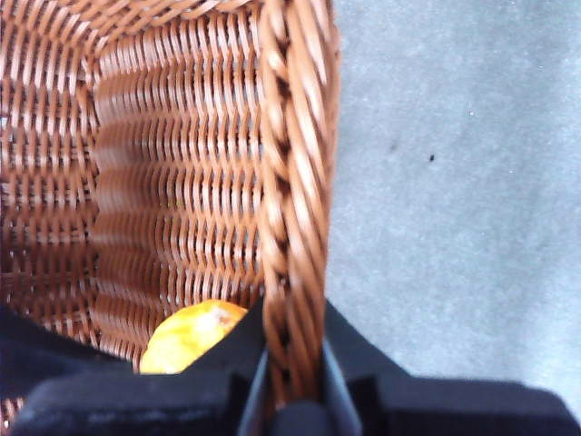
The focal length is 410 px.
the spot at pixel (429,285) depth beyond the spot at pixel (319,17):
0.151 meters
sensor-to-spot at pixel (38,401) distance:
0.053 meters
the spot at pixel (316,136) range from camera:
0.089 meters
measured depth of the spot at pixel (53,98):
0.223 meters
range to the spot at pixel (340,300):
0.259 meters
lens-to-spot at pixel (462,103) distance:
0.244 meters
real distance the spot at pixel (38,401) to the spot at pixel (53,98):
0.215 meters
